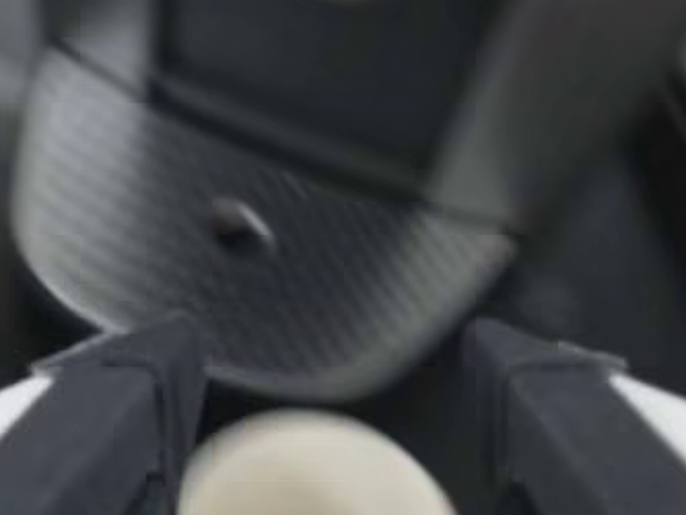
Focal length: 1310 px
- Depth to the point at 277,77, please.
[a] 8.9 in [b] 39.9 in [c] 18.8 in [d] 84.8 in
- c
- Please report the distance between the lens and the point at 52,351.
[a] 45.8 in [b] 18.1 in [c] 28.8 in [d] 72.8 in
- b
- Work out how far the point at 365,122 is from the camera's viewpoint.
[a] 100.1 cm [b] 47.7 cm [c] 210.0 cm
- b
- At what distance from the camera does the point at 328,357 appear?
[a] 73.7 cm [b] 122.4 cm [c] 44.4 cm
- c
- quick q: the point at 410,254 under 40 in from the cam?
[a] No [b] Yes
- b
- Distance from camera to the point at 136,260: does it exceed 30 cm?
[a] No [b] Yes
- b
